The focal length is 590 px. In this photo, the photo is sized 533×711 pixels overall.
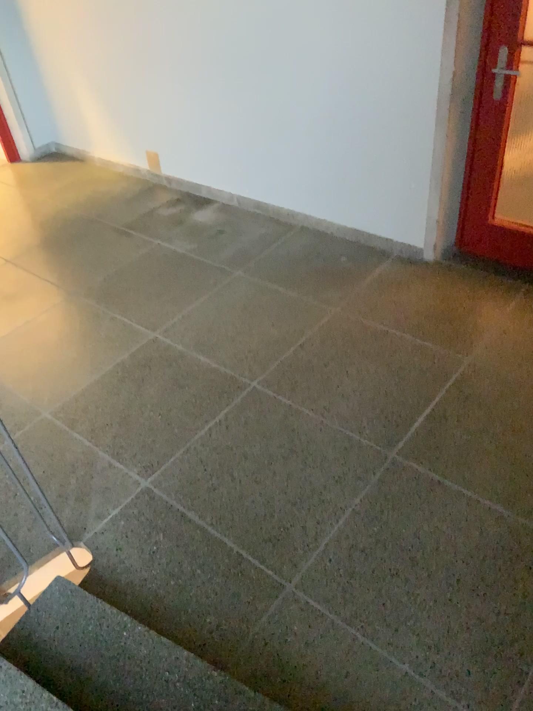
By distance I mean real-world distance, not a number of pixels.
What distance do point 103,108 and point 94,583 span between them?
3.67m

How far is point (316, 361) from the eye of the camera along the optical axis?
9.23ft

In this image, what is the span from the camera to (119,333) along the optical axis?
315 cm

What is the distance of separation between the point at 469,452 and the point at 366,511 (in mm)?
487

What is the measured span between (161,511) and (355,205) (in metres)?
2.12

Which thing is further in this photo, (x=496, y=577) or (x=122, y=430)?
(x=122, y=430)

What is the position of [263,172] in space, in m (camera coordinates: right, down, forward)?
(-0.01, -1.13, 3.80)

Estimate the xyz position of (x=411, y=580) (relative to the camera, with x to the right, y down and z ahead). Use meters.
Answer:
(0.48, 0.76, 1.95)

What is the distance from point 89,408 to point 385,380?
1365mm

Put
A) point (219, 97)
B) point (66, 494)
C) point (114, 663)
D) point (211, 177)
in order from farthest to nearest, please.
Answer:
point (211, 177)
point (219, 97)
point (66, 494)
point (114, 663)

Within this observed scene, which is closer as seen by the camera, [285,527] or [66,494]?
[285,527]

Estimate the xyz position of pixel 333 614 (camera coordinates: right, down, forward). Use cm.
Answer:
(22, 85, 188)

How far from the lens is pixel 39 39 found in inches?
181

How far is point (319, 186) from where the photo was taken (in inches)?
140

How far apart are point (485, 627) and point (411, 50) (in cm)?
244

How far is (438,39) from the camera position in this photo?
2.65 m

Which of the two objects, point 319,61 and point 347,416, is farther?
point 319,61

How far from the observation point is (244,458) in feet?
7.94

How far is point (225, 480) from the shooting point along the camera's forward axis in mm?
2342

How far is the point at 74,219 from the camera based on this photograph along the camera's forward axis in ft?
13.8

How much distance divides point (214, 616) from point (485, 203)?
2.41 m

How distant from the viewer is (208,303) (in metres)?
3.28

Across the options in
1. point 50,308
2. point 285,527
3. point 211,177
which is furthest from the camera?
point 211,177
